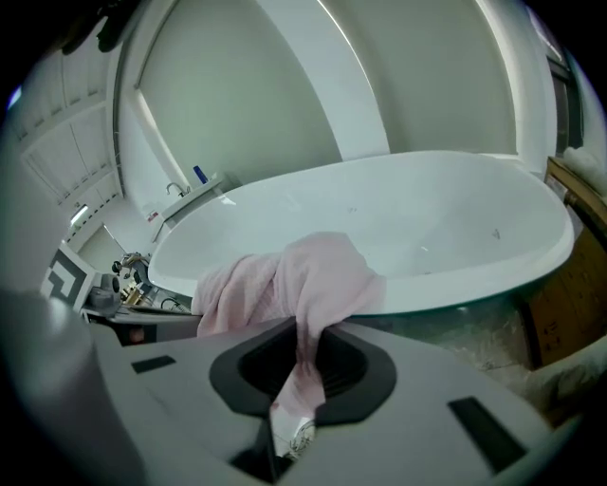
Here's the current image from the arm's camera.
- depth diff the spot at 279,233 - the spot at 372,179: 29.5 cm
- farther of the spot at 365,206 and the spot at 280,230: The spot at 280,230
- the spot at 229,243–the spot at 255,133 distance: 69.6 cm
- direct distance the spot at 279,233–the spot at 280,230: 2.4 cm
